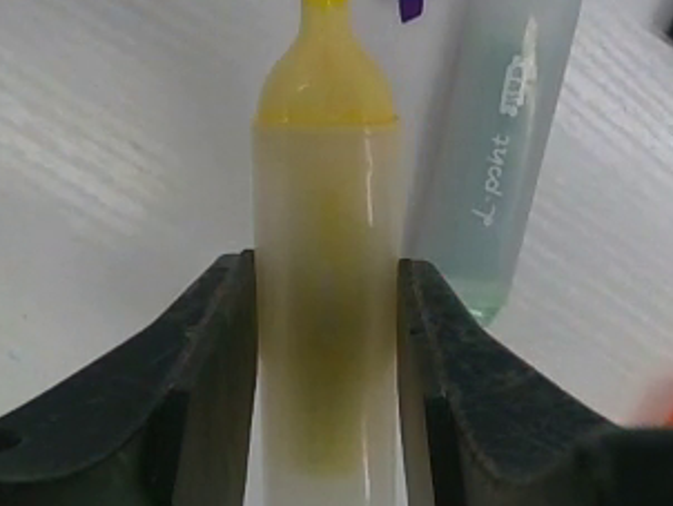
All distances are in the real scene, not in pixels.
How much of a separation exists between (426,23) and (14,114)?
94mm

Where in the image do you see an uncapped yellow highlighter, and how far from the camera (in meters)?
(324,112), 0.140 meters

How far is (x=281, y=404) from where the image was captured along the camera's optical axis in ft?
0.504

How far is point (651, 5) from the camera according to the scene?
19.3 cm

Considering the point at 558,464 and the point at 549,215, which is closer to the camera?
the point at 558,464

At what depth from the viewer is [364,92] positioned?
14.1 cm

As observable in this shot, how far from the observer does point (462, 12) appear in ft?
0.627

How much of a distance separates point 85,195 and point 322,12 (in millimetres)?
84

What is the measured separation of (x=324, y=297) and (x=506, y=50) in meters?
0.073

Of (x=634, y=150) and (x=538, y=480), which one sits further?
(x=634, y=150)

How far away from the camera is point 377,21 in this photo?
191 mm

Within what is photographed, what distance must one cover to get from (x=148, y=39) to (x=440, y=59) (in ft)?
0.213

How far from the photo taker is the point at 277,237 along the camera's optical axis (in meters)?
0.146

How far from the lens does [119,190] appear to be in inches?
7.91

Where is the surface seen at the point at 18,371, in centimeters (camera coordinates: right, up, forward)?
(-7.6, -2.8, 21.5)

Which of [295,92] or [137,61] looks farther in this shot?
[137,61]

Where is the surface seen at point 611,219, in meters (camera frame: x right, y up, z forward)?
(0.067, 0.008, 0.210)

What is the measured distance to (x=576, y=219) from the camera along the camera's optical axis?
210 millimetres
